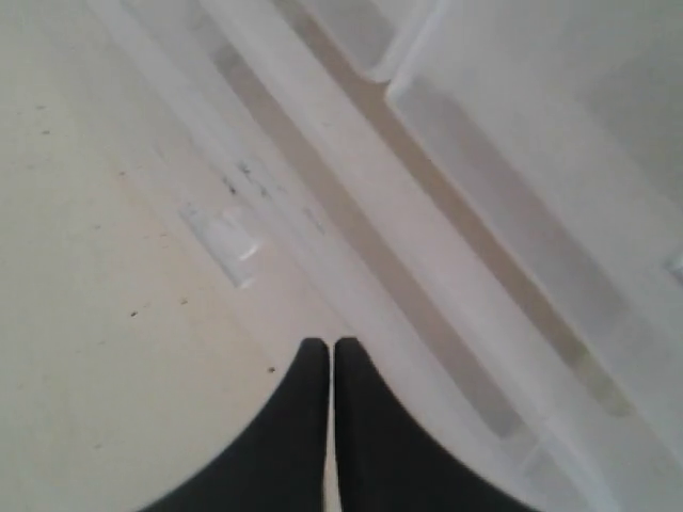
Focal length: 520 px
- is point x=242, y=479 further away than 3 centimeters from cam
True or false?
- True.
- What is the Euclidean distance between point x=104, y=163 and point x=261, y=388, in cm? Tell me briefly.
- Around 14.3 centimeters.
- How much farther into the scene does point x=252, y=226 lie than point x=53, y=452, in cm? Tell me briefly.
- 7.1 centimeters, approximately.
